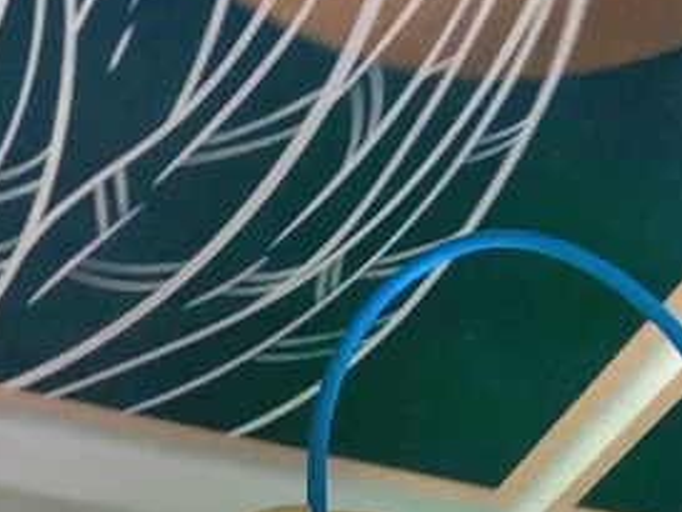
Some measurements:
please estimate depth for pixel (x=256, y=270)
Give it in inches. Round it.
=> approx. 14 in
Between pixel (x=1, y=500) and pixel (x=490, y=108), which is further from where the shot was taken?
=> pixel (x=1, y=500)
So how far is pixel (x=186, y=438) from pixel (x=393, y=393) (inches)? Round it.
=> approx. 4 in
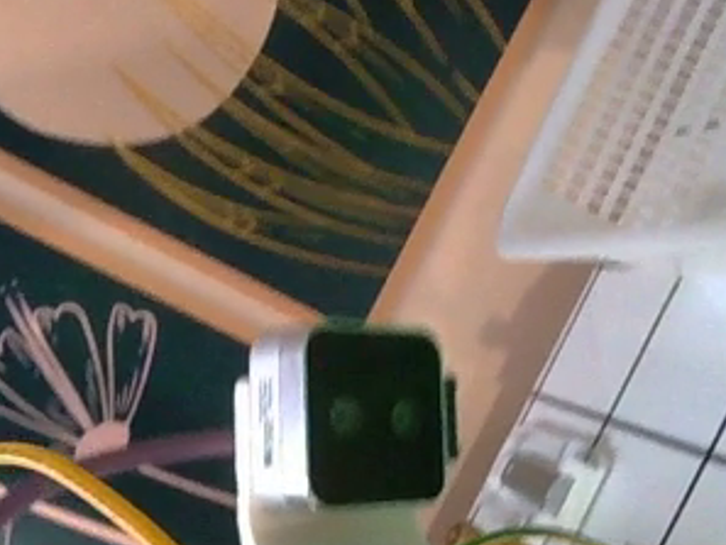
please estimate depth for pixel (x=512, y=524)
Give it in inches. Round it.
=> approx. 23 in
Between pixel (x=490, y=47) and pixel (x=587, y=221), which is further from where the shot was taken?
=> pixel (x=490, y=47)
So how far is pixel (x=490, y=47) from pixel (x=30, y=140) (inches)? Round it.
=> approx. 14 in
